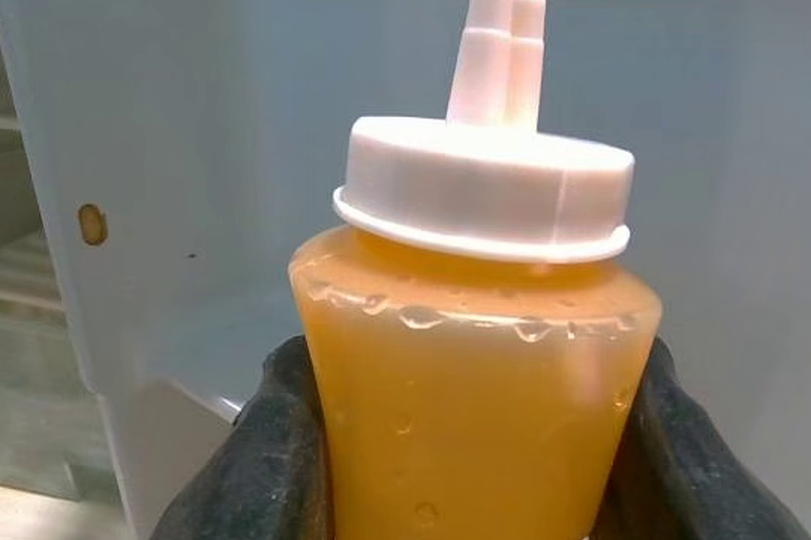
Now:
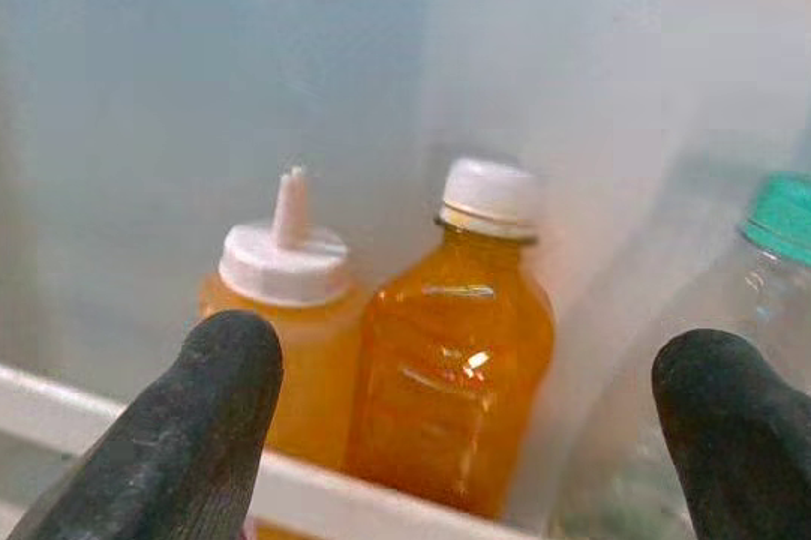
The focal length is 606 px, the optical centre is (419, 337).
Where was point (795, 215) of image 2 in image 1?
out of view
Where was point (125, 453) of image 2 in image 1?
on the gripper
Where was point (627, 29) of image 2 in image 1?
out of view
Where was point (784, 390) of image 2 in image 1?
on the gripper
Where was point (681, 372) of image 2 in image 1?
on the gripper
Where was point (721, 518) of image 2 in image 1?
on the gripper
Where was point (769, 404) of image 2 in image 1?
on the gripper
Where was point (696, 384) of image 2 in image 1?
on the gripper
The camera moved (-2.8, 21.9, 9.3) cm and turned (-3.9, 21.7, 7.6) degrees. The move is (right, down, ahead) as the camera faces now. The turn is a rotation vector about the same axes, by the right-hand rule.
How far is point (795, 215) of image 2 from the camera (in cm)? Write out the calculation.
In image 1: out of view, so can't triangulate
Estimated depth: about 15.1 cm
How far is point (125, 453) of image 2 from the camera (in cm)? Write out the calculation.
In image 1: it moves with the camera, so can't triangulate
Estimated depth: about 6.4 cm
